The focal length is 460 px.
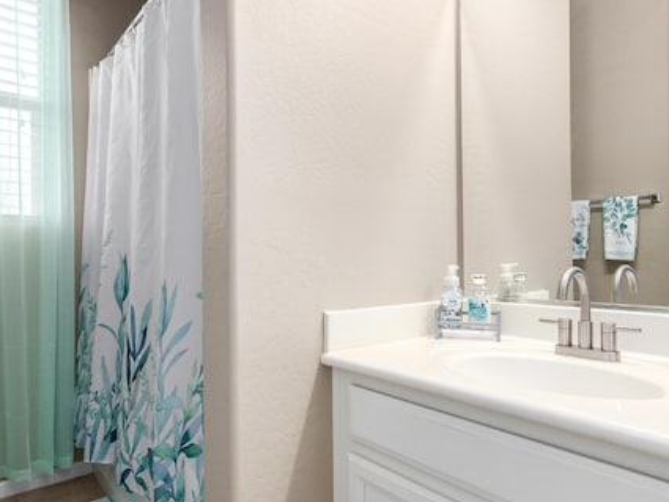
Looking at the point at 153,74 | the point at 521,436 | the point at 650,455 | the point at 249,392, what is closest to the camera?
the point at 650,455

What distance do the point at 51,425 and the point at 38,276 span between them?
0.64 meters

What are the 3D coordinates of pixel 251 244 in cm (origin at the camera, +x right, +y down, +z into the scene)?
(-17, -1, 98)

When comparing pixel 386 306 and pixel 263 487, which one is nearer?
pixel 263 487

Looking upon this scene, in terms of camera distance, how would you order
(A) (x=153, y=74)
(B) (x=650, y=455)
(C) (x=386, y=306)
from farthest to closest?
(A) (x=153, y=74)
(C) (x=386, y=306)
(B) (x=650, y=455)

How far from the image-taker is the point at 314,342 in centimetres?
107

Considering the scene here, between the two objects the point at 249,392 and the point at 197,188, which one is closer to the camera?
the point at 249,392

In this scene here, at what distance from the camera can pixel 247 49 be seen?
0.99 metres

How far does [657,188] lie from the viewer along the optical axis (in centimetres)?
101

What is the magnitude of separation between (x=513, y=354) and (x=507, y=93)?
2.46 ft

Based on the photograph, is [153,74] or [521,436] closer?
[521,436]

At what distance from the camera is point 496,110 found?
133cm

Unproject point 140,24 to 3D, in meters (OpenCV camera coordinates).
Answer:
(-0.68, -0.79, 1.66)

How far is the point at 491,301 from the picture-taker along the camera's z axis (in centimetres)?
130

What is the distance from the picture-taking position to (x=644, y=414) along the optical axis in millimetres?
613

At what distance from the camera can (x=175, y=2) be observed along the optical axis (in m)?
1.40

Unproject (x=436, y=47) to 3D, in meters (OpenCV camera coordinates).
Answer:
(0.31, -0.60, 1.36)

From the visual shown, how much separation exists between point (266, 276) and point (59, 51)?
68.6 inches

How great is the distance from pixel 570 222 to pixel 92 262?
1.93m

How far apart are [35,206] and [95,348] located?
67cm

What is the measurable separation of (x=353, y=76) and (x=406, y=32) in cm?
26

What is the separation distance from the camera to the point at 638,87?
106 centimetres

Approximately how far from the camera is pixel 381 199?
120 cm
